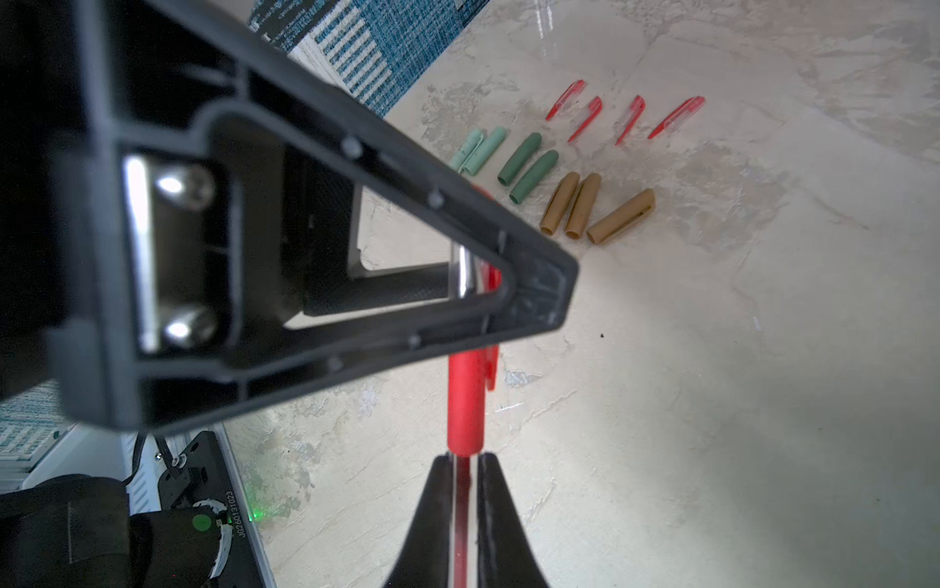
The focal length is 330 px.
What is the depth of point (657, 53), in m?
0.33
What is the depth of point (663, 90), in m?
0.31
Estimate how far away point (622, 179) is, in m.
0.29
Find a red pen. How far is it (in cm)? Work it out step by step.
Pixel: (690, 107)
Edges: (651, 138), (702, 97)
Span in pixels = √((702 − 651)² + (138 − 97)²) = 65 px
Physical span ≈ 5.5 cm
Distance from the camera = focal length × physical span / span in pixels = 330 × 5.5 / 65 = 27.9 cm
